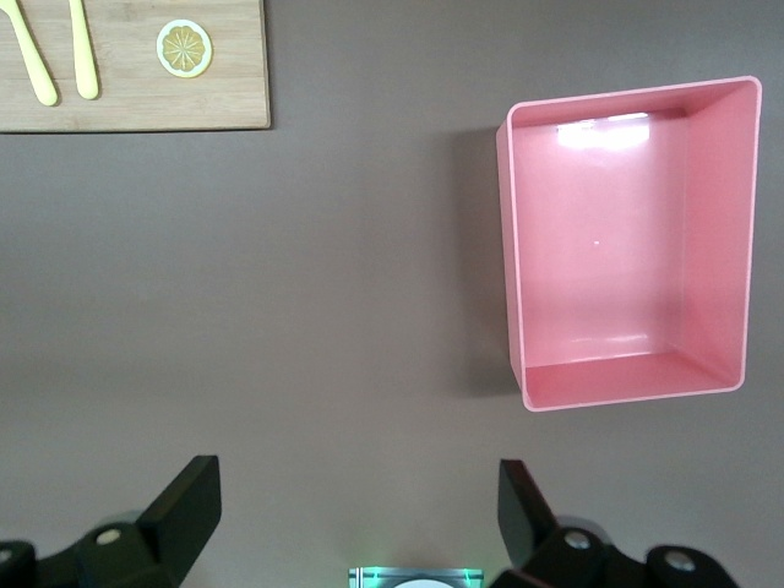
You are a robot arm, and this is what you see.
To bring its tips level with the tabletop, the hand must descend 429 mm.
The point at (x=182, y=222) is 0 mm above the tabletop.
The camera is 575 mm above the tabletop.
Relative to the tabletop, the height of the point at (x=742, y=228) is 88 mm.
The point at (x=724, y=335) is 72 mm above the tabletop.
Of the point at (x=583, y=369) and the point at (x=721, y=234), the point at (x=721, y=234) is higher.
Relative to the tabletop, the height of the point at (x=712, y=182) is 40 mm.
